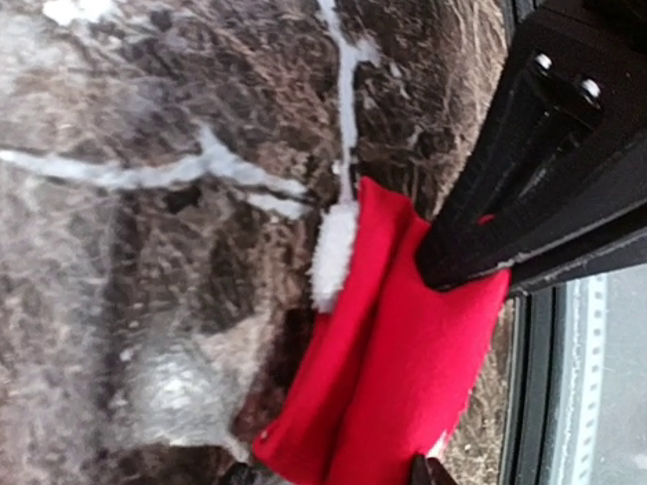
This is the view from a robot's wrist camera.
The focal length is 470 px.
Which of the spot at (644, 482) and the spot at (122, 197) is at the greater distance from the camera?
That would be the spot at (644, 482).
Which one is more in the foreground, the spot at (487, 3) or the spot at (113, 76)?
The spot at (113, 76) is closest.
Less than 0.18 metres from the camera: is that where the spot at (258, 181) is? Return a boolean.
true
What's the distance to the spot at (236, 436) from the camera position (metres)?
Its depth is about 0.097 metres.
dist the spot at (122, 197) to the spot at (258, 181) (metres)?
Just about 0.032 metres.
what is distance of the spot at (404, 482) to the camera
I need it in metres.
Looks like 0.090 metres.
